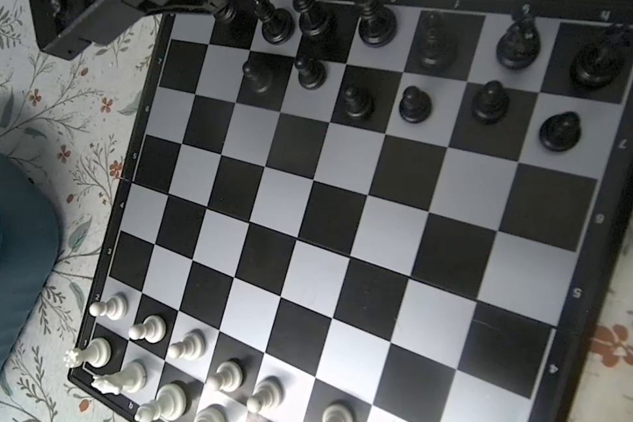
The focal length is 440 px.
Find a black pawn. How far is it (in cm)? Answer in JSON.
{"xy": [561, 128], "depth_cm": 18.5}
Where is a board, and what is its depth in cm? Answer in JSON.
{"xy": [387, 259], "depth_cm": 22.9}
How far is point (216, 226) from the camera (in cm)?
27.4
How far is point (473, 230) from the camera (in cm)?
21.3
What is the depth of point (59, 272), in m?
0.351
